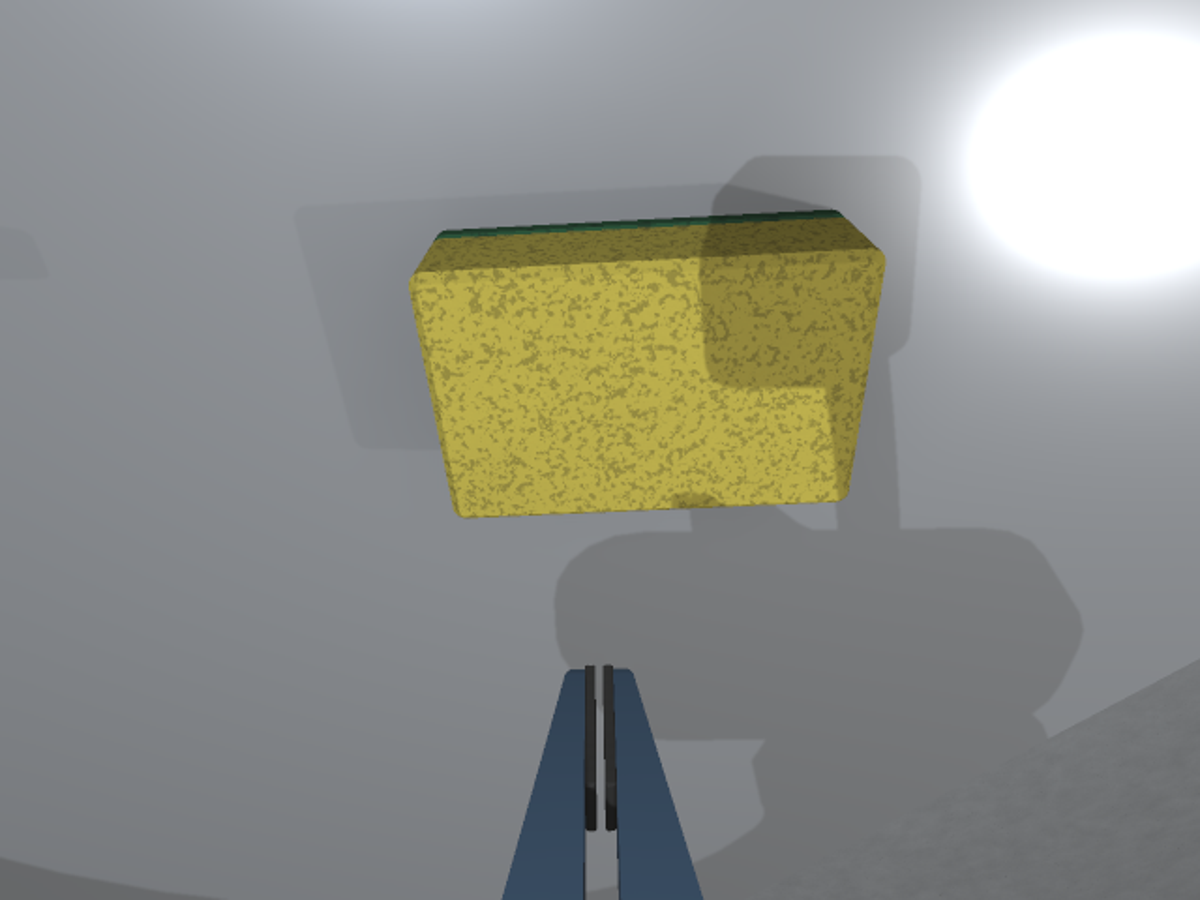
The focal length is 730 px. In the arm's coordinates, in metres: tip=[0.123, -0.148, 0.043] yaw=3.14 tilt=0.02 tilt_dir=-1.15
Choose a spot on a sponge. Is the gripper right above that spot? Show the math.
Sponge: at (647, 360)
Where the gripper would land: (597, 380)
Error right in the image ≈ 0.011 m
Error up in the image ≈ 0.004 m
Image right, in the arm's axes = (cos(yaw), sin(yaw)) = (cos(3.14), sin(3.14)) = (-1.000, 0.002)
Image up, in the arm's axes = (-sin(yaw), cos(yaw)) = (-0.002, -1.000)
Move = error right · image right + error up · image up = 0.011 · (-1.000, 0.002) + 0.004 · (-0.002, -1.000) = (-0.011, -0.004) m
New position = tip + move = (0.123, -0.148) + (-0.011, -0.004) = (0.112, -0.152) m
Distance to move = √((-0.011)² + (-0.004)²) = 0.012 m
Lined up (within 0.02 m)? 0.012 < 0.02, so yes
